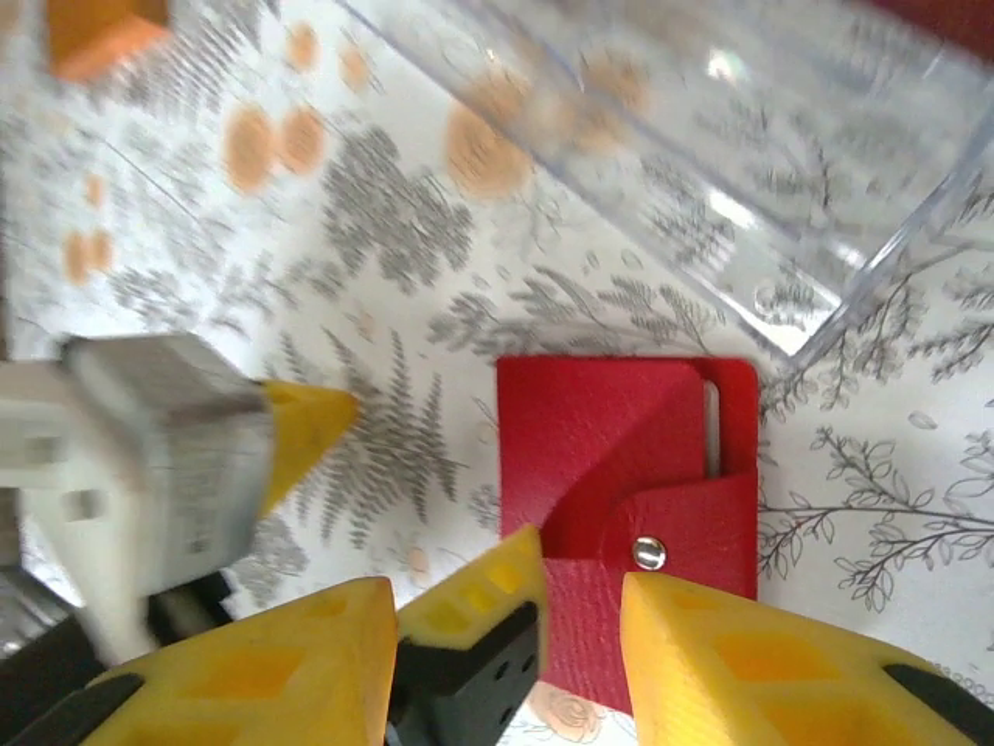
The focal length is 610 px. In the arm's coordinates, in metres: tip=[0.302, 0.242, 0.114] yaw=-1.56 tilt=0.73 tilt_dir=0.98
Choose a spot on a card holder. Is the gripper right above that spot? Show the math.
Card holder: pixel (614, 451)
Where the gripper would land: (697, 487)
Error right in the picture ≈ -0.025 m
Error up in the picture ≈ 0.007 m
Picture right, in the arm's axes = (cos(yaw), sin(yaw)) = (cos(-1.56), sin(-1.56)) = (0.011, -1.000)
Picture up, in the arm's axes = (-sin(yaw), cos(yaw)) = (1.000, 0.011)
Move = error right · picture right + error up · picture up = -0.025 · (0.011, -1.000) + 0.007 · (1.000, 0.011) = (0.007, 0.025) m
Target = tip + move = (0.302, 0.242) + (0.007, 0.025) = (0.309, 0.267) m
Distance to move = √(0.007² + 0.025²) = 0.026 m
Lined up (within 0.02 m)? 0.026 ≥ 0.02, so no
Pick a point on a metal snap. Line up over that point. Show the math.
Metal snap: pixel (649, 549)
Where the gripper would land: (697, 487)
Error right in the picture ≈ -0.012 m
Error up in the picture ≈ -0.019 m
Picture right, in the arm's axes = (cos(yaw), sin(yaw)) = (cos(-1.56), sin(-1.56)) = (0.011, -1.000)
Picture up, in the arm's axes = (-sin(yaw), cos(yaw)) = (1.000, 0.011)
Move = error right · picture right + error up · picture up = -0.012 · (0.011, -1.000) + (-0.019) · (1.000, 0.011) = (-0.019, 0.012) m
Target = tip + move = (0.302, 0.242) + (-0.019, 0.012) = (0.283, 0.254) m
Distance to move = √((-0.019)² + 0.012²) = 0.022 m
Already lined up (within 0.02 m)? 0.022 ≥ 0.02, so no
